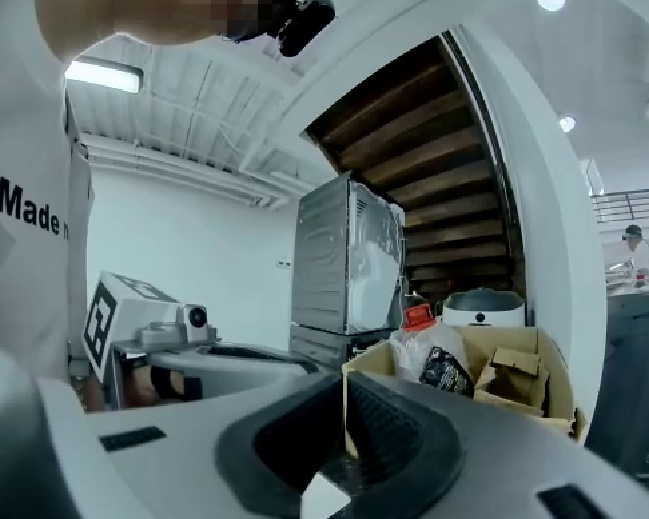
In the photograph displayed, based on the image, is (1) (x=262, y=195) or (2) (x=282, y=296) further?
(2) (x=282, y=296)

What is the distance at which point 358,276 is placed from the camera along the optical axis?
973 millimetres

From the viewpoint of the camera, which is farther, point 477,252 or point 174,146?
point 174,146

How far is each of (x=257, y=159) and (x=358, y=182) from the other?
1351 millimetres

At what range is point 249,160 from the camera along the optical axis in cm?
181.2

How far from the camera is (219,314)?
7.302ft

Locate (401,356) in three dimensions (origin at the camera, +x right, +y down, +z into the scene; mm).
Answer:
(245, 315, 580)

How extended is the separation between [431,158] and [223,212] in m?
2.35

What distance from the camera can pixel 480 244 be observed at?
1668mm

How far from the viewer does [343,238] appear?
987 mm

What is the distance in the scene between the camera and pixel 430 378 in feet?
1.59

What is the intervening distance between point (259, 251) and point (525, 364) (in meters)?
2.74

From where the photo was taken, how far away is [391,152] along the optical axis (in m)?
1.55

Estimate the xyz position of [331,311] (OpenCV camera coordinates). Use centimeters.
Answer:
(3.4, 25.5, 96.9)

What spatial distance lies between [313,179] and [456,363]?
7.624ft

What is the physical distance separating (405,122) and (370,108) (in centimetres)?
27.2

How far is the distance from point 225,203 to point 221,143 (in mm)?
752

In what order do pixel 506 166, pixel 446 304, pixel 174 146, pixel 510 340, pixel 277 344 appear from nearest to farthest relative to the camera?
pixel 510 340
pixel 446 304
pixel 506 166
pixel 174 146
pixel 277 344

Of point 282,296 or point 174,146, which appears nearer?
point 174,146

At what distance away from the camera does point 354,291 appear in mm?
935

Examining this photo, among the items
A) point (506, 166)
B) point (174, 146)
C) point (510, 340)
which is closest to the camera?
point (510, 340)

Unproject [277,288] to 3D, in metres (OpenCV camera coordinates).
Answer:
(-0.648, 0.393, 2.717)

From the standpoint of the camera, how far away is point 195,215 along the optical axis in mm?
2239
